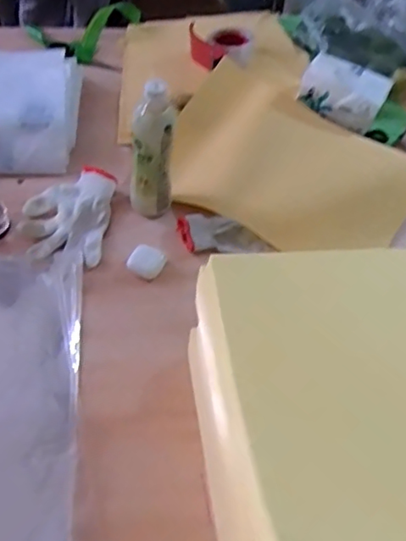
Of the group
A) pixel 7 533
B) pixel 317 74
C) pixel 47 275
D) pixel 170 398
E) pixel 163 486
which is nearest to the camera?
pixel 7 533

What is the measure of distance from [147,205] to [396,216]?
0.390 m

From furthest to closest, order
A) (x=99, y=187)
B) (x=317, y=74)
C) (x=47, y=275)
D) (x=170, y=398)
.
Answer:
(x=317, y=74), (x=99, y=187), (x=47, y=275), (x=170, y=398)

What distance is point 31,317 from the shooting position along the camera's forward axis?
0.744 metres

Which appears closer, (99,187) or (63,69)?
(99,187)

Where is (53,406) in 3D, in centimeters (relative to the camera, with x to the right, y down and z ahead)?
(-17.8, 16.2, 66.0)

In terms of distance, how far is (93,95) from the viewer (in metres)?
1.033

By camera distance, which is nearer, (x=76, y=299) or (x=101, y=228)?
(x=76, y=299)

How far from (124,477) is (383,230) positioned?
0.540 metres

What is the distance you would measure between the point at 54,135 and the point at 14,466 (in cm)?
53.7

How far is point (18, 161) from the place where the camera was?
0.900m

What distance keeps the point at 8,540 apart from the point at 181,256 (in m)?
0.436

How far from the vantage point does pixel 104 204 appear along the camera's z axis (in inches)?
34.42

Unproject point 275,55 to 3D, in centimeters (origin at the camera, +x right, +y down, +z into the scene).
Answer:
(14.2, -42.1, 110.8)

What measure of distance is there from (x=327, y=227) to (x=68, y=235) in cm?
39.7

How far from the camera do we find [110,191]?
889 mm

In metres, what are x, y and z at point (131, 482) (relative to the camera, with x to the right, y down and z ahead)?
(-0.081, 0.238, 0.632)

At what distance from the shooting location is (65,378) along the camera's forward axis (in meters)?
0.692

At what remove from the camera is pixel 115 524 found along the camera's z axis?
601 mm

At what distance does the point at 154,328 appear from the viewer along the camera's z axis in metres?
0.754

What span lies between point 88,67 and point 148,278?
507 mm

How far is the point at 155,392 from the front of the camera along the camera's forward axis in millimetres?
703

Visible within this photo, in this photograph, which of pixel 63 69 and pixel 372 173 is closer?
pixel 372 173
